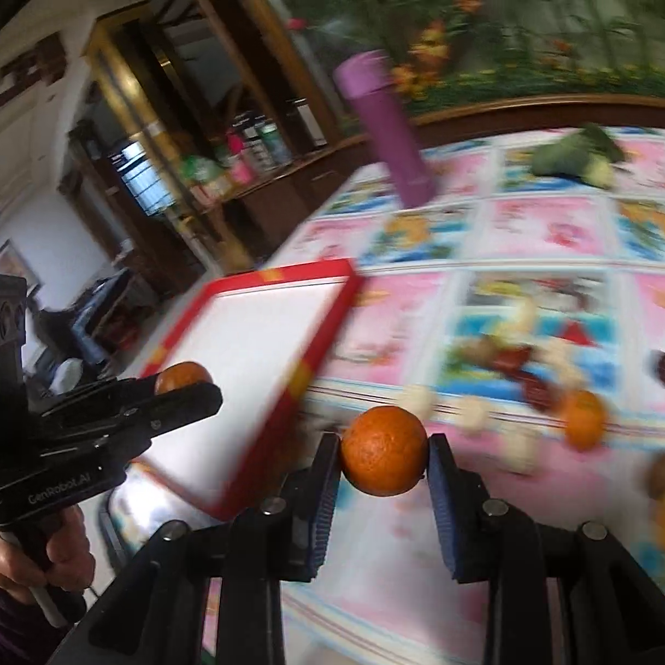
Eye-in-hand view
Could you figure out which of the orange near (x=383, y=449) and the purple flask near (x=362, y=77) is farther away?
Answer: the purple flask
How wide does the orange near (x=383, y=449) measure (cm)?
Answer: 2.9 centimeters
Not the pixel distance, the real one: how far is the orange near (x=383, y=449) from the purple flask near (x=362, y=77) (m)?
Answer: 0.392 meters
